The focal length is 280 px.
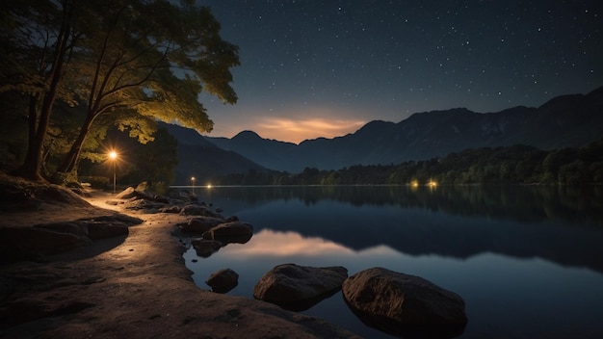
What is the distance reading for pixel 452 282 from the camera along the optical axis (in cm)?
1070

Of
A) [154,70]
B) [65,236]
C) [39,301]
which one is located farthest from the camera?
[154,70]

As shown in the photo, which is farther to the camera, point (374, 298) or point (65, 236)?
point (65, 236)

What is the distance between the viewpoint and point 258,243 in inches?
682

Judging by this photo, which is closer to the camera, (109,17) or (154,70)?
(109,17)

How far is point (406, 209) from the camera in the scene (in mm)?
38188

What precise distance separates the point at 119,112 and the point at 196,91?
6568mm

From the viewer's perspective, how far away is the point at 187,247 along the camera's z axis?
1302 cm

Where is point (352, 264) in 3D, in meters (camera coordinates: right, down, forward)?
(2.46, 4.61, 13.45)

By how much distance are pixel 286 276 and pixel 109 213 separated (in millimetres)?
11971

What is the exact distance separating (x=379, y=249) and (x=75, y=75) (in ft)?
70.1

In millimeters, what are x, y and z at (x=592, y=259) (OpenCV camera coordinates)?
(13492, 4170, 12820)

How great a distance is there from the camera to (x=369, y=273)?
805cm

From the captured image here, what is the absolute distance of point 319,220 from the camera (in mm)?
30750

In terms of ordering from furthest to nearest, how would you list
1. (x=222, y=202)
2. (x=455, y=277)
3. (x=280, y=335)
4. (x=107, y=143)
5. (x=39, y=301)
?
(x=107, y=143), (x=222, y=202), (x=455, y=277), (x=39, y=301), (x=280, y=335)

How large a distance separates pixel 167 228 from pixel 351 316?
37.8ft

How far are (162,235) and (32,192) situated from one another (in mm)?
5832

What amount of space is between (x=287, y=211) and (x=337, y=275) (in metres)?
30.4

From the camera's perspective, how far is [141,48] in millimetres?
16734

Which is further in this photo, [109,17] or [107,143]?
[107,143]

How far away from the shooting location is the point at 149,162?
58.1 m

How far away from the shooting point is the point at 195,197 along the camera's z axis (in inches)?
1893

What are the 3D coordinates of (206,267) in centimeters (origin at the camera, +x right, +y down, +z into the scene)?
(-375, 387, 1095)
